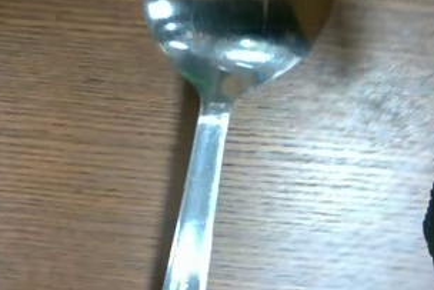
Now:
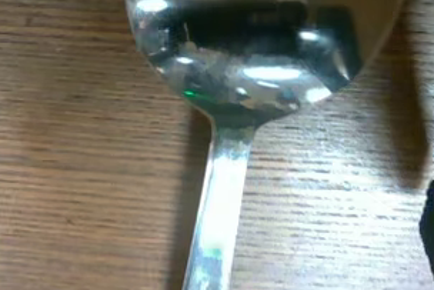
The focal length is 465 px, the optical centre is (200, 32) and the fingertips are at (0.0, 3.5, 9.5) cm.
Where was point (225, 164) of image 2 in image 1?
[209, 132]
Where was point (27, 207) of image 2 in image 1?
[43, 178]
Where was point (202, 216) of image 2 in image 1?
[188, 185]
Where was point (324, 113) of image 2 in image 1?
[287, 95]
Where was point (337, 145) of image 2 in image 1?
[299, 122]
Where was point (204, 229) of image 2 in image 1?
[190, 197]
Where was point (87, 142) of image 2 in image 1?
[99, 118]
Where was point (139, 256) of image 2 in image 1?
[134, 223]
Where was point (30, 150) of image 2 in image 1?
[51, 125]
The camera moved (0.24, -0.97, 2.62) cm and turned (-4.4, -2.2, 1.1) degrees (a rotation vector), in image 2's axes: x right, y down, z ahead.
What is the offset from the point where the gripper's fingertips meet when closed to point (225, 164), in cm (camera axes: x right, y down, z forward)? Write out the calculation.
In image 1: (209, 132)
Lens distortion: small
Without the rotation = (209, 132) rotated by (4.4, 2.2, -1.1) degrees = (228, 95)
Disparity in y = 95 − 164 = -69 px
Pixels from centre = 95 − 32 = 63 px
Depth = (focal length × move down − pixels from centre × move ahead) / disparity = (465 × (-0.97) − 63 × 2.62) / (-69) = (-451.05 − 165.06) / (-69) = -616.11 / (-69) = 8.9 cm
Right of the camera = (x − centre x) × depth / focal length = (225 − 200) × 8.9 / 465 = 0.5 cm
Down from the camera = (y − centre y) × depth / focal length = (164 − 32) × 8.9 / 465 = 2.5 cm
From the fingertips = (right, down, depth) − fingertips = (0.5, 2.5, 8.9) − (0.0, 3.5, 9.5) = (0.5, -1.0, -0.6) cm
Between the fingers? maybe
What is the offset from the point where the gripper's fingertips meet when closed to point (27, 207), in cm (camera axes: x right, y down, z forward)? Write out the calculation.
In image 1: (43, 178)
Lens distortion: small
Without the rotation = (43, 178) rotated by (4.4, 2.2, -1.1) degrees = (68, 141)
Disparity in y = 141 − 207 = -66 px
Pixels from centre = 141 − 32 = 109 px
Depth = (focal length × move down − pixels from centre × move ahead) / disparity = (465 × (-0.97) − 109 × 2.62) / (-66) = (-451.05 − 285.58) / (-66) = -736.63 / (-66) = 11.2 cm
Right of the camera = (x − centre x) × depth / focal length = (27 − 200) × 11.2 / 465 = -4.2 cm
Down from the camera = (y − centre y) × depth / focal length = (207 − 32) × 11.2 / 465 = 4.2 cm
From the fingertips = (right, down, depth) − fingertips = (-4.2, 4.2, 11.2) − (0.0, 3.5, 9.5) = (-4.2, 0.7, 1.7) cm
Between the fingers? maybe
